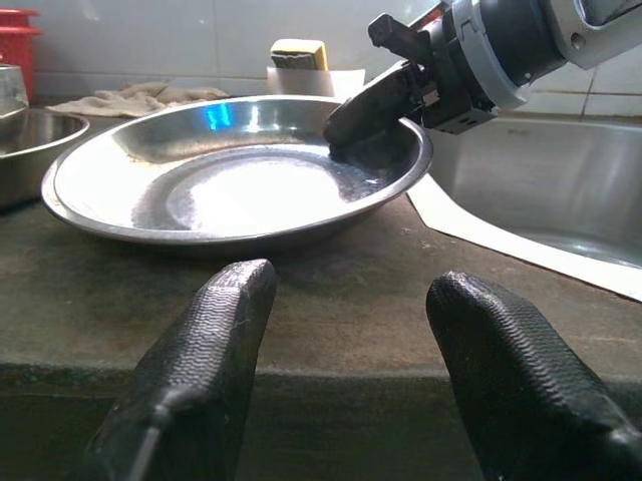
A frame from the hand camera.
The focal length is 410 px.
How much is the distance from pixel <210, 341> to pixel <624, 349>? Answer in millimeters.

134 mm

In this picture, how far from the camera is pixel <59, 262>? Answer in millimeters.

171 mm

What distance is pixel <624, 349> from the camera at? Answer in millimeters.

131 mm

Depth estimate for pixel <356, 214>, please. Answer in millimeters.

159 mm

Pixel <198, 347> to pixel <178, 52>, how far? Answer in millimeters.

643 mm

